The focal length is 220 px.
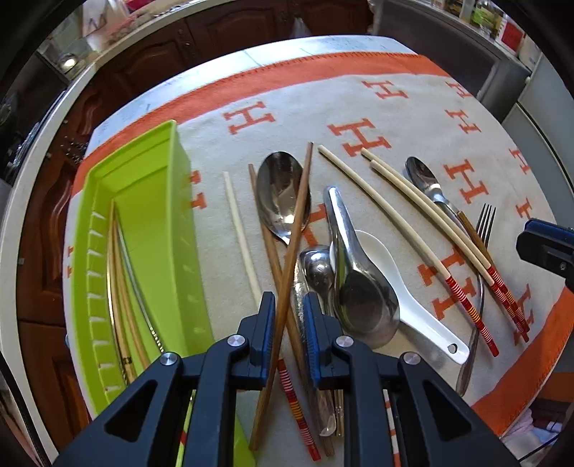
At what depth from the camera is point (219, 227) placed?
16.6cm

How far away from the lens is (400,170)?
0.167 metres

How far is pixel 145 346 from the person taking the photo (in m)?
0.140

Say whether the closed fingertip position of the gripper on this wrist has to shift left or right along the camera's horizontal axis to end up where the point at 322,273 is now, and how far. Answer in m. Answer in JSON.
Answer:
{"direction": "right", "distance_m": 0.024}

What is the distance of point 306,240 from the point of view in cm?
15.6

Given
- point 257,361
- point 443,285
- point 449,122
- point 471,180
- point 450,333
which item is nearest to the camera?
point 257,361

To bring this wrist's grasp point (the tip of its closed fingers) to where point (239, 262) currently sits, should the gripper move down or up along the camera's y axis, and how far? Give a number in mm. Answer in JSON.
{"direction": "up", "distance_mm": 22}

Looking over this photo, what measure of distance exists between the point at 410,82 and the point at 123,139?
414 mm

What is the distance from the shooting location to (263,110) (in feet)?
0.669

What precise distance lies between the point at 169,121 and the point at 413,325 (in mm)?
242

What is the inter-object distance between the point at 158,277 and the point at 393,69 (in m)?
0.396

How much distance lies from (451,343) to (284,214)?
0.467 ft

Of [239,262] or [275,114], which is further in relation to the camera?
[275,114]

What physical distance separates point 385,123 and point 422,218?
0.358 ft

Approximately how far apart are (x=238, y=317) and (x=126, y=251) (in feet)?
0.406

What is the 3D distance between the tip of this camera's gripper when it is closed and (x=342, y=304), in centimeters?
3.4

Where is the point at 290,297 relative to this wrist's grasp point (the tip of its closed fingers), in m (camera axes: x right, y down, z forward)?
(0.003, 0.000, 0.011)

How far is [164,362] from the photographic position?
6.3 centimetres

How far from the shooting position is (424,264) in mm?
141

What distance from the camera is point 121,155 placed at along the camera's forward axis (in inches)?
6.24

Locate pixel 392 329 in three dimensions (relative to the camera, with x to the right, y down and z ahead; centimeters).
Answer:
(6.7, 5.4, 12.0)

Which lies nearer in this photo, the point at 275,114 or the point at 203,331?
the point at 203,331

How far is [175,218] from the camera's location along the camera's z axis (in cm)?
12.9

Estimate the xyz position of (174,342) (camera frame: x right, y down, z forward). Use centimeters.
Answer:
(-8.4, 7.4, 14.0)

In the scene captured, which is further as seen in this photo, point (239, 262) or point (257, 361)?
point (239, 262)

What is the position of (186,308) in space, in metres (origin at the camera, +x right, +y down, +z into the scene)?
(-0.056, 0.036, 0.112)

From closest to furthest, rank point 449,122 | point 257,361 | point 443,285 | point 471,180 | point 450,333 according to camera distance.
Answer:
point 257,361 < point 450,333 < point 443,285 < point 471,180 < point 449,122
